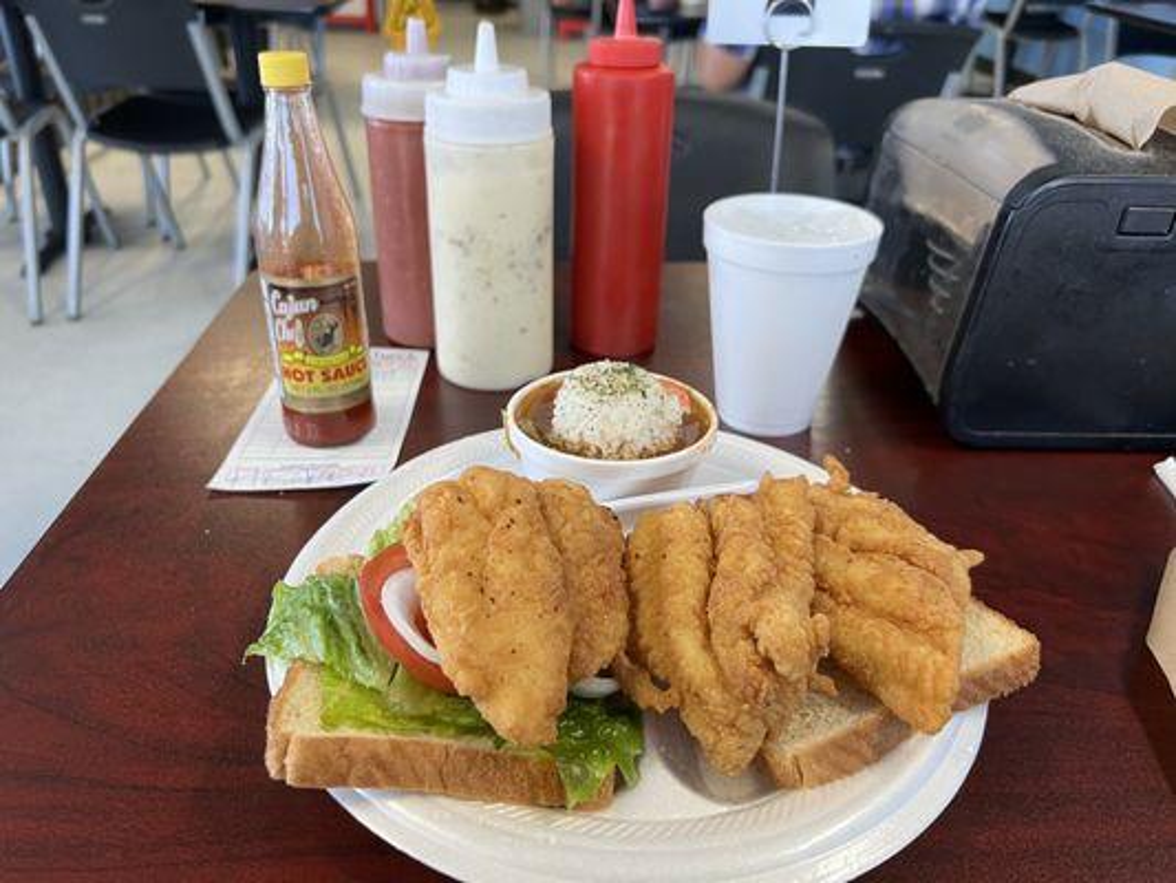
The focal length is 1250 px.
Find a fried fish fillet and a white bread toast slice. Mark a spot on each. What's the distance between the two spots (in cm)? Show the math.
Fried fish fillet: at (890, 599), depth ≈ 46.3 cm
White bread toast slice: at (398, 756), depth ≈ 42.5 cm
Difference across the image ≈ 18.3 cm
Depth difference = 46.3 - 42.5 = 3.8 cm
Straight-line distance = √(difference across the image² + depth difference²) = √(18.3² + 3.8²) = 18.7 cm
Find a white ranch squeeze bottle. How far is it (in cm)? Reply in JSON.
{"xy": [490, 221], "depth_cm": 63.7}
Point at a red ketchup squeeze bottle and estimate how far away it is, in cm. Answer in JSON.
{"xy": [402, 184], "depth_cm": 68.0}
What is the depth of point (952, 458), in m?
0.635
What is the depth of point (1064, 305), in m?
0.600
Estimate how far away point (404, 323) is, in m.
0.729
